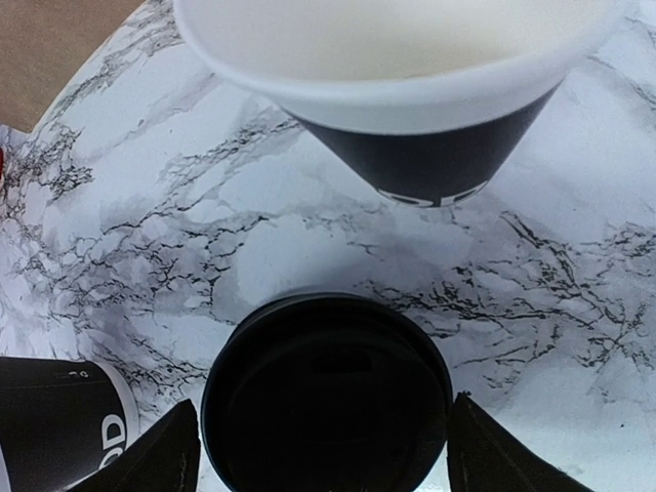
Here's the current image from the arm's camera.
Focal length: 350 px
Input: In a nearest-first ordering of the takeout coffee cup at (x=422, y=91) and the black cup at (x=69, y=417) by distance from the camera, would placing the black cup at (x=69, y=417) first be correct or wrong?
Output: wrong
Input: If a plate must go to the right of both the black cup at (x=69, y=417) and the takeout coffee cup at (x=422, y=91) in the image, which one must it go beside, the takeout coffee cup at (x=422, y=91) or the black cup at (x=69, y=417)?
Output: the takeout coffee cup
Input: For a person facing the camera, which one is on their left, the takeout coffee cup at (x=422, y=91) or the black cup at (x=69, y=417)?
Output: the takeout coffee cup
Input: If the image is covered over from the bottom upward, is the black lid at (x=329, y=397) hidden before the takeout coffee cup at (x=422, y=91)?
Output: yes
